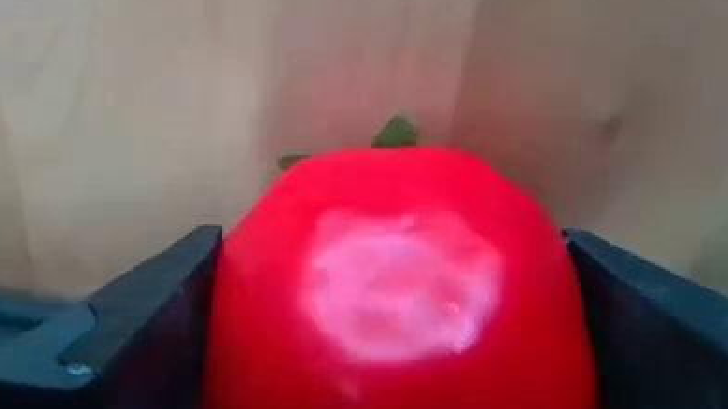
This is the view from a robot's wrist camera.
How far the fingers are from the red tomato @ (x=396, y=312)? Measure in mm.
~31 mm

